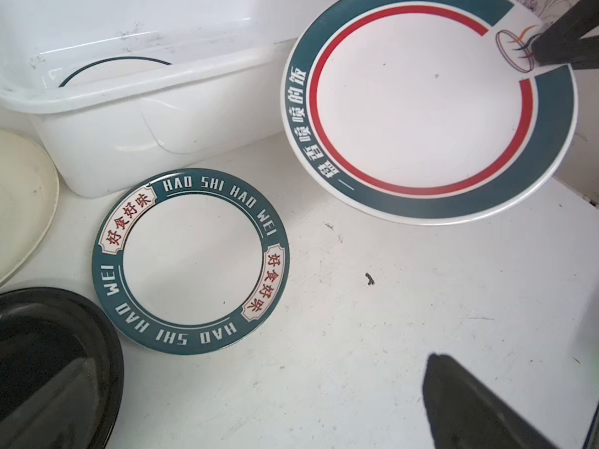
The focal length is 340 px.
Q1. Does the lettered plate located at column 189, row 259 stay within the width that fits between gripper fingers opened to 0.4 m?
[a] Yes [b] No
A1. a

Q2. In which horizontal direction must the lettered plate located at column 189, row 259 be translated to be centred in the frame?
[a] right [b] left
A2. a

